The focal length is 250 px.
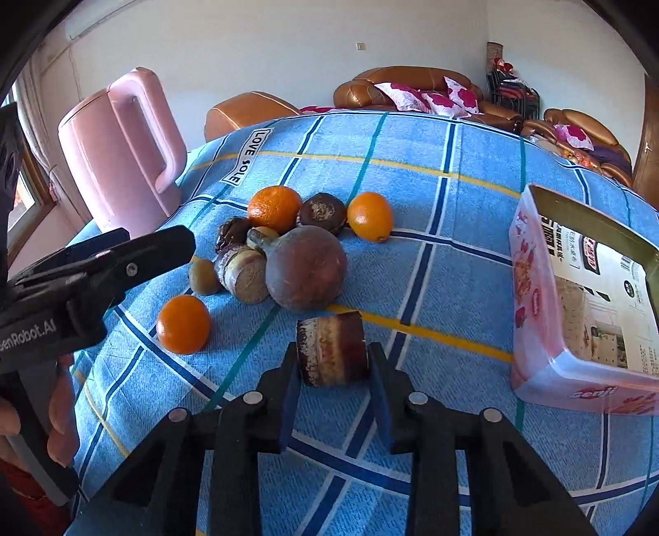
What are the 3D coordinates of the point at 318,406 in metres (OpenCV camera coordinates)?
(-0.006, 0.060, 0.113)

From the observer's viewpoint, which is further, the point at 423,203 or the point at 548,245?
the point at 423,203

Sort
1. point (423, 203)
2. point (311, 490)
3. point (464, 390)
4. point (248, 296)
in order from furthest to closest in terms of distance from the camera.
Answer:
point (423, 203), point (248, 296), point (464, 390), point (311, 490)

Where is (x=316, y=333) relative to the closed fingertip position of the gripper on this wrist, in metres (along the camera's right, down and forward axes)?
(-0.008, -0.014, -0.016)

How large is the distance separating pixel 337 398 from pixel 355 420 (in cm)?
1.4

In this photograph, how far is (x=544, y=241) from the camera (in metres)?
0.102

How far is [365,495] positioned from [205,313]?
13.6cm

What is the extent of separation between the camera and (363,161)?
23.3 centimetres

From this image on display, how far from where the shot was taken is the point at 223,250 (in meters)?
0.159

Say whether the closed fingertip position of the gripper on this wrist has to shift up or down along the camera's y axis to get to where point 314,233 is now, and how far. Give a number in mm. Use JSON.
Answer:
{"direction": "up", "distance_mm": 64}

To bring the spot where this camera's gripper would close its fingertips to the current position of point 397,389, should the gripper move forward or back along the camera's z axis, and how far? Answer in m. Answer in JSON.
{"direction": "back", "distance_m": 0.046}

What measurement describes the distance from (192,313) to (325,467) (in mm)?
114

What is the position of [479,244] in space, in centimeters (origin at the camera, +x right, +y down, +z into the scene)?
(11.5, -3.1, 17.2)

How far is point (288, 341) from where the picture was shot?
143mm

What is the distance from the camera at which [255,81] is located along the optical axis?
1.557 meters

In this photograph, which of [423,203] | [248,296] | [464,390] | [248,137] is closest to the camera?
[464,390]

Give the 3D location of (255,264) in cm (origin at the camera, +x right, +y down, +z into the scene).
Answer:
(-4.7, -1.2, 15.0)

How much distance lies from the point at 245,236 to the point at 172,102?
7.124ft

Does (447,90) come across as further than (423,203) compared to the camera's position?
Yes

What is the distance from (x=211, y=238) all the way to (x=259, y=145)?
0.509ft

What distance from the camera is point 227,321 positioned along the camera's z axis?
6.23 inches

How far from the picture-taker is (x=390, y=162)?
225 mm

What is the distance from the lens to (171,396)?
0.399 ft

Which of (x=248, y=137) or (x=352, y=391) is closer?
(x=352, y=391)

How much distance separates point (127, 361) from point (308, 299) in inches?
5.96

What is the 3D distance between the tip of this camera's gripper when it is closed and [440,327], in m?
0.062

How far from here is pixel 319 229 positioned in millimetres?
140
